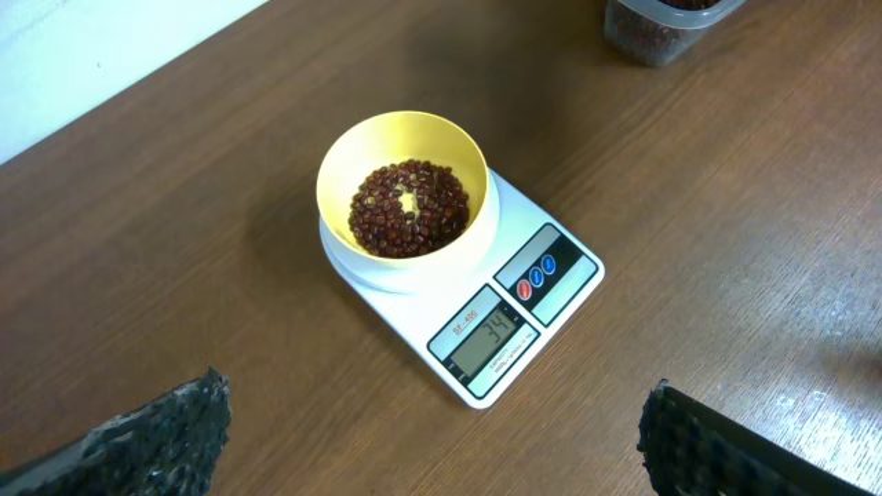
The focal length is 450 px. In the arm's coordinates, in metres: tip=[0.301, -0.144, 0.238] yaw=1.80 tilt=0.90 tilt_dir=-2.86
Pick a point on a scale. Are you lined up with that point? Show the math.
Scale: at (478, 325)
Spot straight below the gripper: (459, 444)
Gap right in the picture ≈ 0.015 m
Gap up in the picture ≈ 0.081 m
Picture right, in the arm's axes = (cos(yaw), sin(yaw)) = (cos(1.80), sin(1.80)) = (-0.227, 0.974)
Picture up, in the arm's axes = (-sin(yaw), cos(yaw)) = (-0.974, -0.227)
Move = gap right * picture right + gap up * picture up = 0.015 * (-0.227, 0.974) + 0.081 * (-0.974, -0.227) = (-0.082, -0.004) m
Target = tip + move = (0.301, -0.144) + (-0.082, -0.004) = (0.219, -0.148) m
Length of the move = sqrt((-0.082)^2 + (-0.004)^2) = 0.082 m
Lined up (within 0.02 m)? 0.082 >= 0.02, so no
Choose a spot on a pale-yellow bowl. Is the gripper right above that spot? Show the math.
Pale-yellow bowl: at (400, 137)
Spot straight below the gripper: (459, 444)
Gap right in the picture ≈ -0.043 m
Gap up in the picture ≈ 0.216 m
Picture right, in the arm's axes = (cos(yaw), sin(yaw)) = (cos(1.80), sin(1.80)) = (-0.227, 0.974)
Picture up, in the arm's axes = (-sin(yaw), cos(yaw)) = (-0.974, -0.227)
Move = gap right * picture right + gap up * picture up = -0.043 * (-0.227, 0.974) + 0.216 * (-0.974, -0.227) = (-0.201, -0.091) m
Target = tip + move = (0.301, -0.144) + (-0.201, -0.091) = (0.100, -0.235) m
Length of the move = sqrt((-0.201)^2 + (-0.091)^2) = 0.221 m
Lined up (within 0.02 m)? 0.221 >= 0.02, so no
